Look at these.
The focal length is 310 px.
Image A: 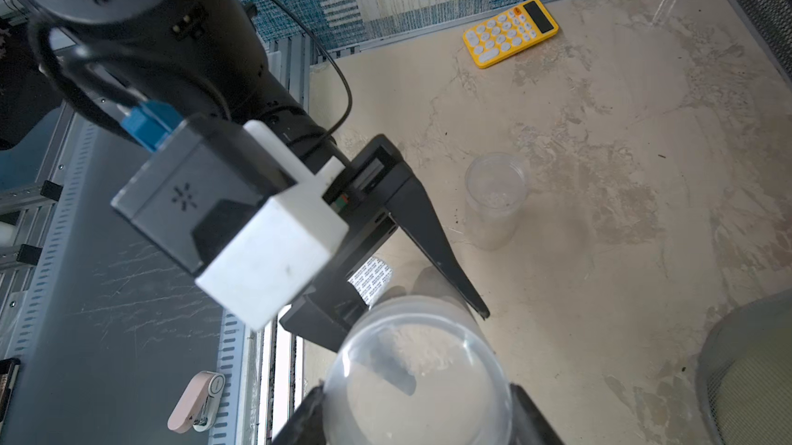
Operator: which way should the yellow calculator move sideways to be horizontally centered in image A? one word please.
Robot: left
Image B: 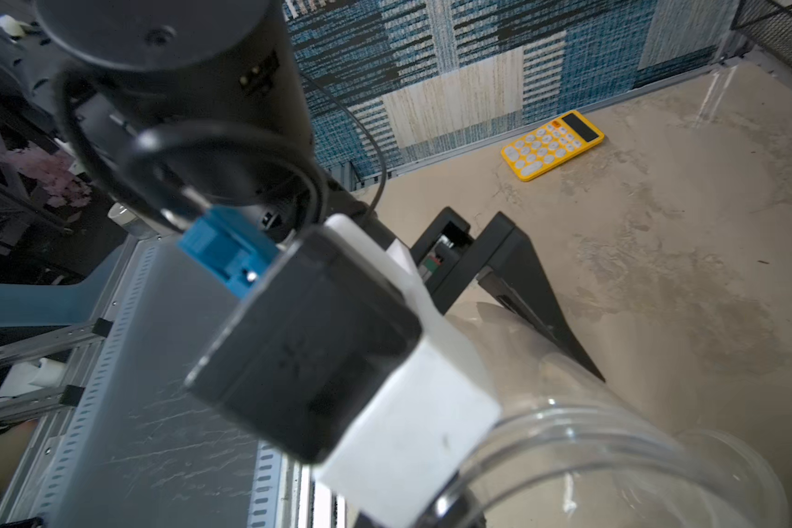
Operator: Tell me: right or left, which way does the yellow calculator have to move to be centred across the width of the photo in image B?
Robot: left
